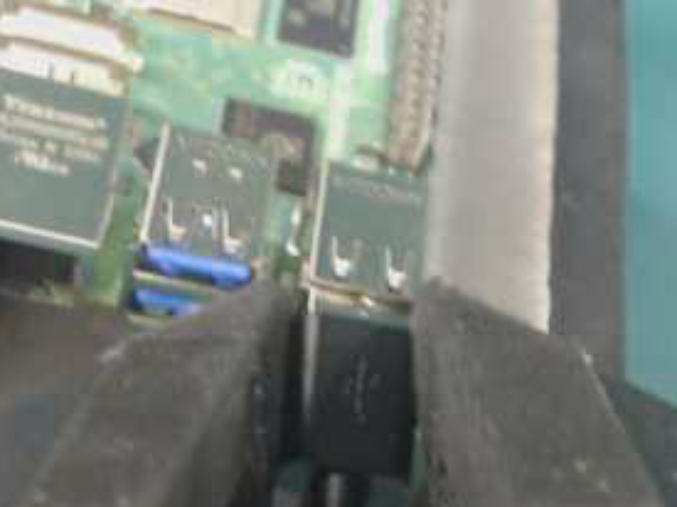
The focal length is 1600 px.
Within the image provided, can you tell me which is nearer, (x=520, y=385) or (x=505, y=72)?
(x=520, y=385)

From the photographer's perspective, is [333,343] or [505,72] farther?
[505,72]

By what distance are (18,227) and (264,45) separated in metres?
0.048

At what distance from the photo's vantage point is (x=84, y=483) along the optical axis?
0.313 ft

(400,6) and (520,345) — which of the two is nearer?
(520,345)

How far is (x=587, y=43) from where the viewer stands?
0.231 meters

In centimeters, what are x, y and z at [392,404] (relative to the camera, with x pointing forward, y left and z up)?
(16.7, -0.6, -1.6)

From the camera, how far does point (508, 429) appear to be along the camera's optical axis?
0.350 feet

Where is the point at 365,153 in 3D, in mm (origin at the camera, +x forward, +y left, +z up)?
(193, -3, 12)

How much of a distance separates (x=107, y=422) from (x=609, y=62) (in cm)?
14.0

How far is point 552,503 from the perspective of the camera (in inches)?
3.68

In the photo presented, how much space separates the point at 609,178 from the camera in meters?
0.217

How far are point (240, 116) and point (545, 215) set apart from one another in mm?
40

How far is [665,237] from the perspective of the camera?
10.59 inches

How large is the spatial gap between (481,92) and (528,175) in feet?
0.044

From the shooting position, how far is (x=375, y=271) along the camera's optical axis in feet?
0.588

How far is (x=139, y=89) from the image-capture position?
0.192 m

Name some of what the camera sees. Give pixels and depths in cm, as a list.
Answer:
- fixed PCB (227,23): 19.9 cm
- USB (358,375): 16.7 cm
